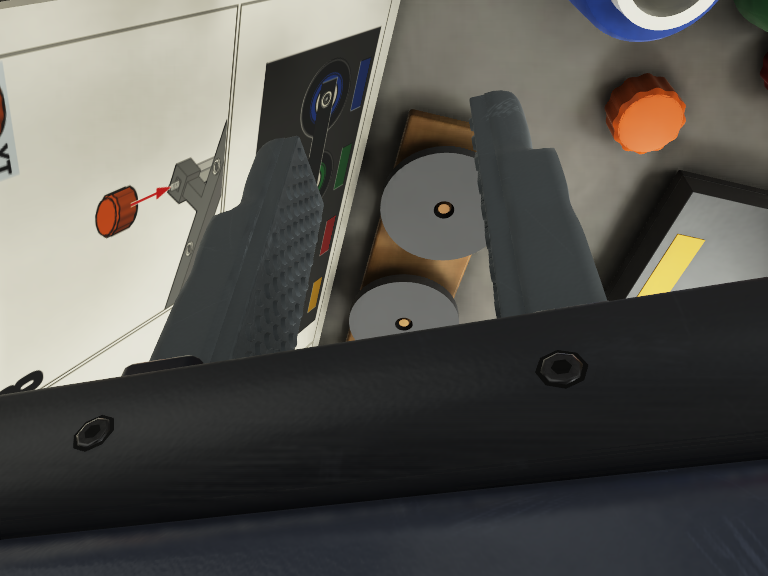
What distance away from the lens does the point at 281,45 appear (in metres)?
0.20

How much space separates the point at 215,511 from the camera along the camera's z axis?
0.06m

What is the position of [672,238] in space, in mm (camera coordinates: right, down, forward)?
(134, -23, 301)

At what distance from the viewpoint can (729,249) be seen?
0.30 metres

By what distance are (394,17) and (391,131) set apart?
0.174ft

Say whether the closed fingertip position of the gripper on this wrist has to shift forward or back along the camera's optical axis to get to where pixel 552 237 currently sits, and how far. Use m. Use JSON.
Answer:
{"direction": "back", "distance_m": 0.056}

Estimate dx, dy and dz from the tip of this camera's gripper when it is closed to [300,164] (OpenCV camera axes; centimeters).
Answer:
(-2.1, 0.4, -0.5)

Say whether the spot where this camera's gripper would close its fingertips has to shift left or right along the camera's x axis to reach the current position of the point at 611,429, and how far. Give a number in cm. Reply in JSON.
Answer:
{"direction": "right", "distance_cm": 1.8}

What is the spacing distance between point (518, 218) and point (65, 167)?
11.2 cm

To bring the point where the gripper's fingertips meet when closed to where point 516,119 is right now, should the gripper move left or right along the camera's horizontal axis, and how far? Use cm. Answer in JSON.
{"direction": "right", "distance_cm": 2.5}

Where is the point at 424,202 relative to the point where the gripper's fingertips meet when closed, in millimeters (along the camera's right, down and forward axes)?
(16, -7, 139)

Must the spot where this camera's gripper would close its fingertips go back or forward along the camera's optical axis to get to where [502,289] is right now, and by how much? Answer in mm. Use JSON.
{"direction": "back", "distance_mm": 61}

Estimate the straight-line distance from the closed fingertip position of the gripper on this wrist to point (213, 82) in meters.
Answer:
0.07

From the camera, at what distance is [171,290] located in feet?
0.72

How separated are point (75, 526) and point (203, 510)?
0.046 feet

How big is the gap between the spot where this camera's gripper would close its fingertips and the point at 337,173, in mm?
134

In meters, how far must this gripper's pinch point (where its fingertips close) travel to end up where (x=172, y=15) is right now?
0.07

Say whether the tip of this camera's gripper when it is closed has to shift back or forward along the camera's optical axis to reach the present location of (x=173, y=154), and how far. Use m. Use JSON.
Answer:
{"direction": "forward", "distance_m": 0.033}

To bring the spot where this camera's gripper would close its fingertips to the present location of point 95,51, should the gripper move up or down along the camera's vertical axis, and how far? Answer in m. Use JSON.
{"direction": "up", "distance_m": 0.022}

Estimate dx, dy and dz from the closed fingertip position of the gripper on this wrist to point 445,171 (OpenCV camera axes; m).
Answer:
(0.025, -0.019, 0.128)
